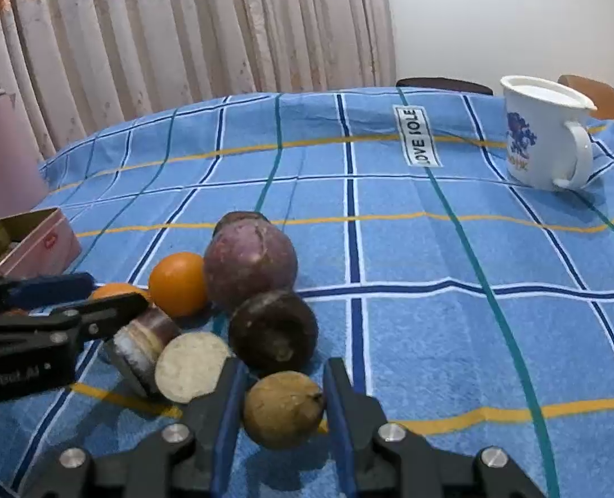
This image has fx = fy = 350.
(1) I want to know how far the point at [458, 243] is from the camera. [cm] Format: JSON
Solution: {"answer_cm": 21.2}
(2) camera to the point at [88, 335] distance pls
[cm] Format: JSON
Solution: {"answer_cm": 12.2}
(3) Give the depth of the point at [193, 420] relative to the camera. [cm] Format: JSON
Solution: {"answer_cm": 7.8}
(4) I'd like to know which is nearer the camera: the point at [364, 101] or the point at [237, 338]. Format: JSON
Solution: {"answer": "point at [237, 338]"}
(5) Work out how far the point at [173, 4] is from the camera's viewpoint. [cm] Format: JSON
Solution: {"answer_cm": 103.4}
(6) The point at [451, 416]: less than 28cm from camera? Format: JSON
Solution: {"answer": true}
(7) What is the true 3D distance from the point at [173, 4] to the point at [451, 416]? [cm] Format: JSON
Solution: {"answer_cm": 149.8}
